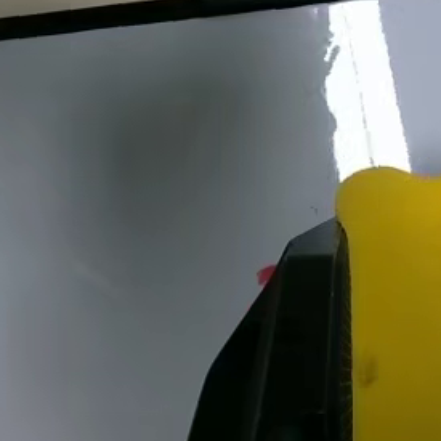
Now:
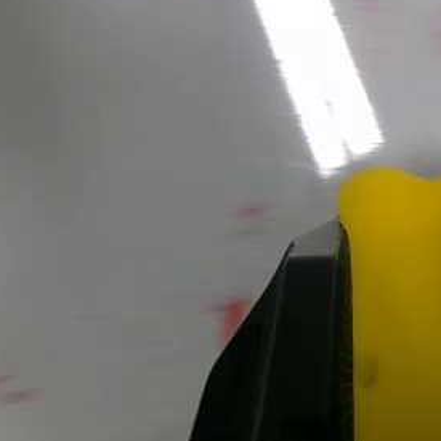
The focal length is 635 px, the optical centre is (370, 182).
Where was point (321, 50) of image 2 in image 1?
hidden
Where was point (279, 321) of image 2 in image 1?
on the gripper
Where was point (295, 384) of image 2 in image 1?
on the gripper
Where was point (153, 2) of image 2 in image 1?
hidden
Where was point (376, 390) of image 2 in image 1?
moved
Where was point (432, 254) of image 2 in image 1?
moved
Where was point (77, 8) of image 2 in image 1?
[177, 342]
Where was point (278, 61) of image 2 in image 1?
hidden
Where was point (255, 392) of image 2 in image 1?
on the gripper
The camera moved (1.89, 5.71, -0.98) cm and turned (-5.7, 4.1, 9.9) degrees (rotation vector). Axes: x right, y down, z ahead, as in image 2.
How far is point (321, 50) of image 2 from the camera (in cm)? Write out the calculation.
Same point in image 1: hidden, so can't triangulate
Estimated depth ≈ 12.6 cm
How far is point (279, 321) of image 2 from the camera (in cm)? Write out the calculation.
Same point in image 1: it moves with the camera, so can't triangulate
Estimated depth ≈ 7.0 cm
